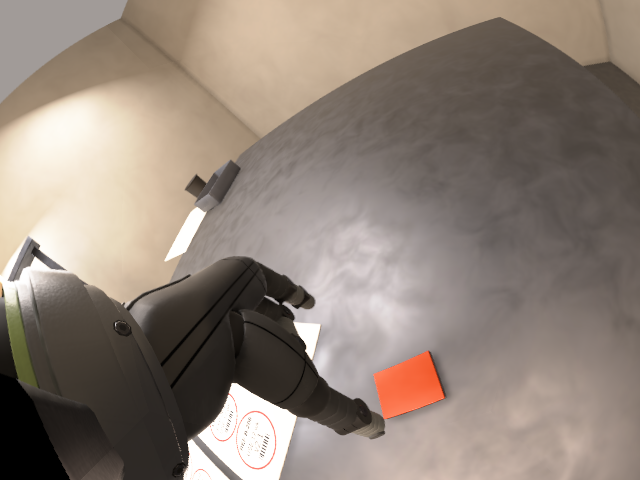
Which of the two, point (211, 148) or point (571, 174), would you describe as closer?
point (571, 174)

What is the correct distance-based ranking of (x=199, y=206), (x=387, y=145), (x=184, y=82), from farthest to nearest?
(x=184, y=82) → (x=199, y=206) → (x=387, y=145)

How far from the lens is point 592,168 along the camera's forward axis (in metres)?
0.159

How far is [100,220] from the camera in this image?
1249mm

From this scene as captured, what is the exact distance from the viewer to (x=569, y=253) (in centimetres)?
15.6

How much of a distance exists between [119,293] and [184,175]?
1041 millimetres

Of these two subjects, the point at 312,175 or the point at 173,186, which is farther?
the point at 173,186

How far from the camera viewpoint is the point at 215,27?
4.726 feet

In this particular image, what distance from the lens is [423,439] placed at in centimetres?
16.3

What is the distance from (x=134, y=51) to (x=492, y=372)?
2.903 m

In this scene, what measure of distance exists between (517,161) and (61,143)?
89.57 inches

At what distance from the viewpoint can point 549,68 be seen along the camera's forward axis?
0.250 metres

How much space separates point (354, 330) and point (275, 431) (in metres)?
0.172

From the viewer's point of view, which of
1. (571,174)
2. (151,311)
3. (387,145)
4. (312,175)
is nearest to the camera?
(151,311)

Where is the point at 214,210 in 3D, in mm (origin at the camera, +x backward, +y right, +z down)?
(-1031, -459, -128)

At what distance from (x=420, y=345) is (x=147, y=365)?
0.242 meters

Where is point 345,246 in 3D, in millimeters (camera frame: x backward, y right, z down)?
(-373, 38, 10)

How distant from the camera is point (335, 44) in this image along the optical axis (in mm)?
1485

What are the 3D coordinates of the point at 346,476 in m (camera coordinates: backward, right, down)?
(-0.177, 0.027, 0.241)

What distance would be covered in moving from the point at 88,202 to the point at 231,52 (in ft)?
5.368

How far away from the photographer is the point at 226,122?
2172mm

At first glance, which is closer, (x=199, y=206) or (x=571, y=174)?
(x=571, y=174)

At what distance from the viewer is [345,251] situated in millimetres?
367
